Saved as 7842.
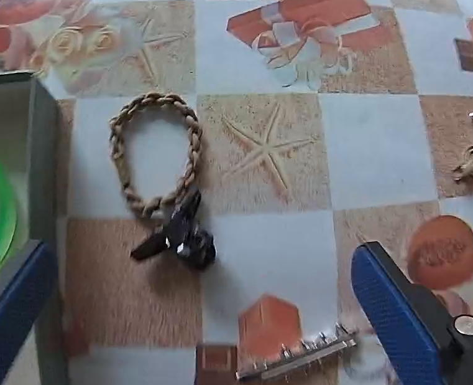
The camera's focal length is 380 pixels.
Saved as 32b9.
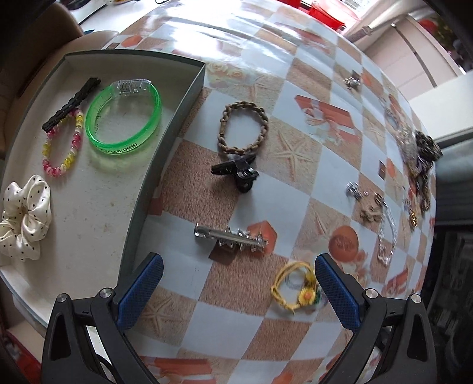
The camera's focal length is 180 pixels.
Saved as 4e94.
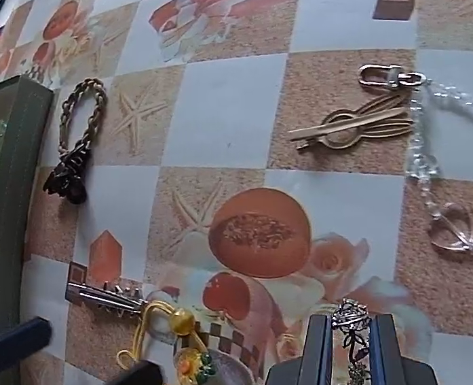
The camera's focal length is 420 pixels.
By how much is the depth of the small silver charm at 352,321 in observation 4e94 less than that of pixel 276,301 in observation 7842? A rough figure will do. 6 centimeters.
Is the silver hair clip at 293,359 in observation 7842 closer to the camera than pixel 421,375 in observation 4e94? Nope.
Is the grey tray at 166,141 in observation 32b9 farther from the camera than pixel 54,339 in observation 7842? Nope.
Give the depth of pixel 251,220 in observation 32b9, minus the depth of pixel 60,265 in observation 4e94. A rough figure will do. -11 centimeters.
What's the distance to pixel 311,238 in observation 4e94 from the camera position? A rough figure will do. Around 18 centimeters.
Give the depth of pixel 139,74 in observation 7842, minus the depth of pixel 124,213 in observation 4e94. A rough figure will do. -5 centimeters.
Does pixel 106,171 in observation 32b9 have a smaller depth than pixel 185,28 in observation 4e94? Yep.
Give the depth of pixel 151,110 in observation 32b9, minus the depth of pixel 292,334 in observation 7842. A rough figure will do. -4 centimeters.
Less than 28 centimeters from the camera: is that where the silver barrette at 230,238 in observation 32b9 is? Yep.
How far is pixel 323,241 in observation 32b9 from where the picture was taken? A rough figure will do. Around 17 centimeters.
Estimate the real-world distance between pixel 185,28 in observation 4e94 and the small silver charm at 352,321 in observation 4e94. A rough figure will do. Around 21 centimeters.
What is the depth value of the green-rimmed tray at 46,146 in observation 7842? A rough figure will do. Around 17 centimeters.
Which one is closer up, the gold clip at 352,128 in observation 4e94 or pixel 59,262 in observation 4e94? The gold clip at 352,128 in observation 4e94.
